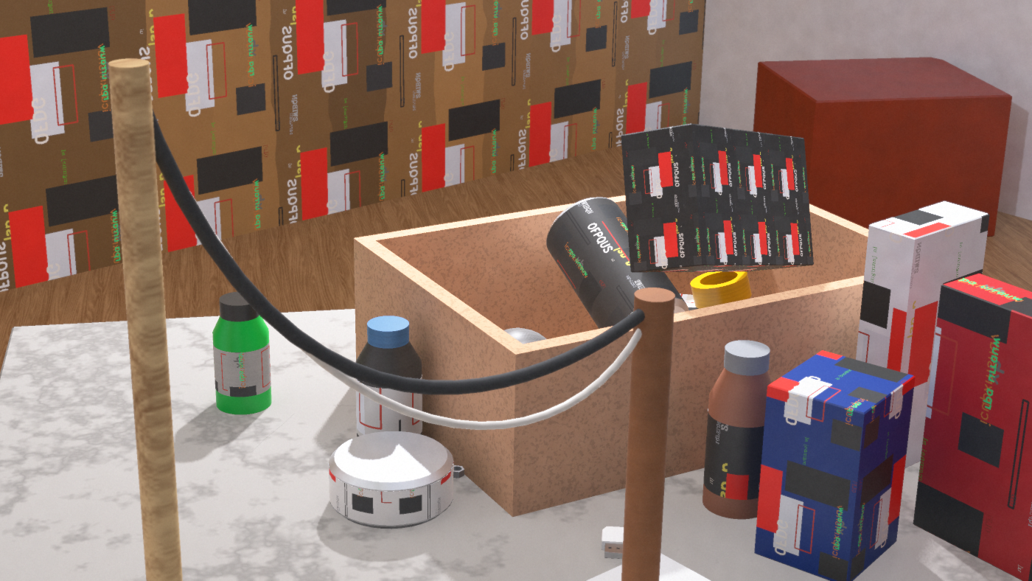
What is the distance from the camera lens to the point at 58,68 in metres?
3.426

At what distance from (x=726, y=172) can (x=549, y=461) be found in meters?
0.270

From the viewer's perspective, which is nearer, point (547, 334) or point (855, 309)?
point (855, 309)

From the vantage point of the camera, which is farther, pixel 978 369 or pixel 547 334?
pixel 547 334

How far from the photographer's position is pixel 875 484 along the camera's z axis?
1.022m

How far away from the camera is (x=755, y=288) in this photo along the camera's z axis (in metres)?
1.438

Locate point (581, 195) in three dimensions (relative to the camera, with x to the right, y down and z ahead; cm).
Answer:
(16.9, -24.5, 419.2)

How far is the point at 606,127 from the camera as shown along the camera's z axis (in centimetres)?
458.6

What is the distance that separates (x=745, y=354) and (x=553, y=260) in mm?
312

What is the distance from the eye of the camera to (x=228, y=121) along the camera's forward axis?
3.744 meters

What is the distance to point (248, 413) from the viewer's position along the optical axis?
124.6cm

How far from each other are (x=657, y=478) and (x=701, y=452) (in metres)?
0.255

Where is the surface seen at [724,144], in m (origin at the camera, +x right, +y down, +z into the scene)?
(0.157, -0.110, 1.215)

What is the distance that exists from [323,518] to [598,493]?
19.2cm

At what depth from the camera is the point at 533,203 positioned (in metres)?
4.121

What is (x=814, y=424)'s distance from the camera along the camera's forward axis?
100.4cm

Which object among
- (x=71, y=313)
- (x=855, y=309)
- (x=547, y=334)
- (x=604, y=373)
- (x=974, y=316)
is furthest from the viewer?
(x=71, y=313)
